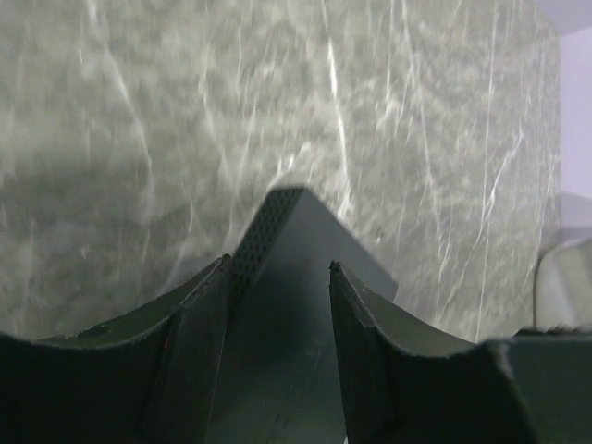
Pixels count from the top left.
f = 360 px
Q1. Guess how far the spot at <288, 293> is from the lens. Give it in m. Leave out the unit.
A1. 0.165

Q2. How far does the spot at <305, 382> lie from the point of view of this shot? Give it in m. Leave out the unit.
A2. 0.170

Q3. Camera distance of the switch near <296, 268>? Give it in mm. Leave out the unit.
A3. 170

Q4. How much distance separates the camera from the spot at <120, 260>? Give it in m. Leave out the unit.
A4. 0.135

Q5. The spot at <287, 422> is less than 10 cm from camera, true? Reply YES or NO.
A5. NO

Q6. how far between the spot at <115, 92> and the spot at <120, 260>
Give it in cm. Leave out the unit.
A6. 6.2

